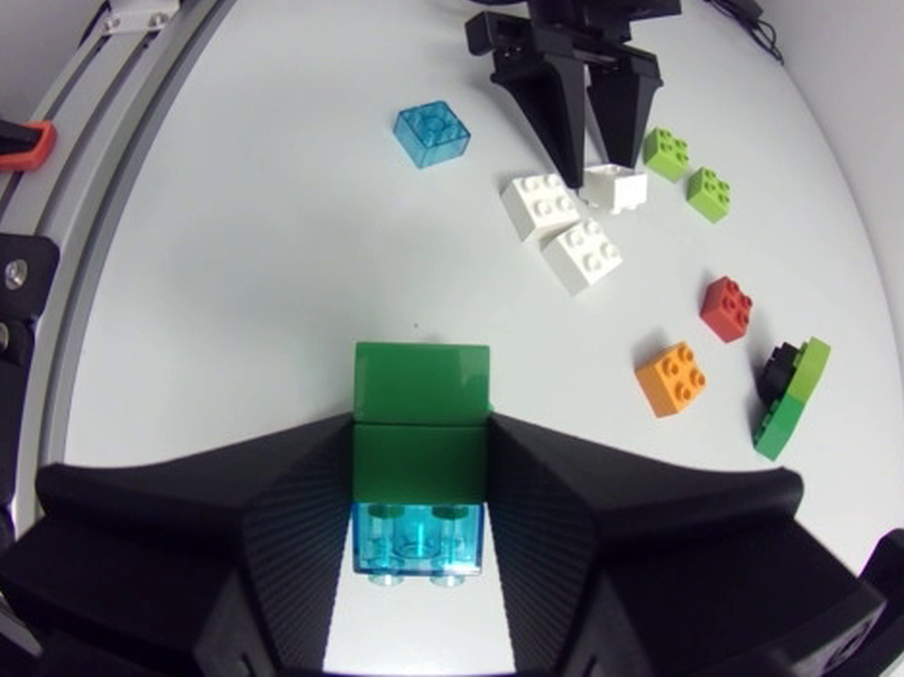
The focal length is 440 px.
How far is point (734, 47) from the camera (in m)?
0.49
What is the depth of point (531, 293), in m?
0.23
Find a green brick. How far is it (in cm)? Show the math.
Position in the image: (422, 411)
Endpoints: (355, 384), (488, 384)
Apparent size = 488 - 355 = 133 px
Actual size ≈ 3.1 cm
Distance from the camera = focal length · actual size / apparent size = 440 · 3.1 / 133 = 10.3 cm
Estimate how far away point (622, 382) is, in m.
0.23
